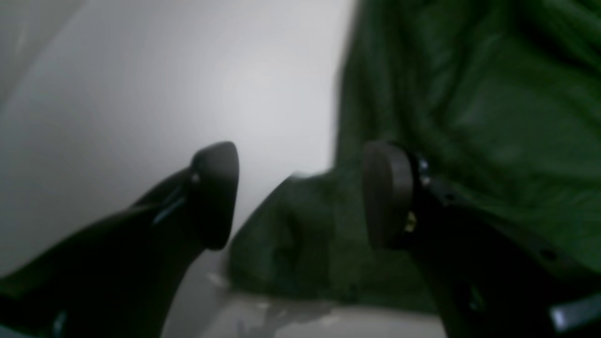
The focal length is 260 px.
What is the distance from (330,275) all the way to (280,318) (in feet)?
0.182

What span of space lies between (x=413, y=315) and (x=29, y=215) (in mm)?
320

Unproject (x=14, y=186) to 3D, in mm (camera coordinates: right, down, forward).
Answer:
(-236, 12, 202)

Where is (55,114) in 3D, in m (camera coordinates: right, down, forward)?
(-0.204, -0.047, 0.205)

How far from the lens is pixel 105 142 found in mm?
209

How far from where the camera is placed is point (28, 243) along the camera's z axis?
20.3 centimetres

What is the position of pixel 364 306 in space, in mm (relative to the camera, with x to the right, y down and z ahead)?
(47, 108, 204)

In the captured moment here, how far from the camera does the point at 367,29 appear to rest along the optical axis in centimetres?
20.8

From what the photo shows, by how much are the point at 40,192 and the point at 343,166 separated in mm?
248

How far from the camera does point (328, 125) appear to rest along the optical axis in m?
0.211

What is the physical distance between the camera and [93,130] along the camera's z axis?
0.208 m

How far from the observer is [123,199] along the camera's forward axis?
210 millimetres

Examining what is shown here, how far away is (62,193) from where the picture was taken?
20.6 centimetres

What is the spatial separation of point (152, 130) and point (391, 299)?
23.8 centimetres

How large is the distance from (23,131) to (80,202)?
72mm

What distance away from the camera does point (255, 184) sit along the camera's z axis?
0.210 m

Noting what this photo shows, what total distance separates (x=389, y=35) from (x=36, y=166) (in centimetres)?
30.7

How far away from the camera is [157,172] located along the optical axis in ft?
0.691
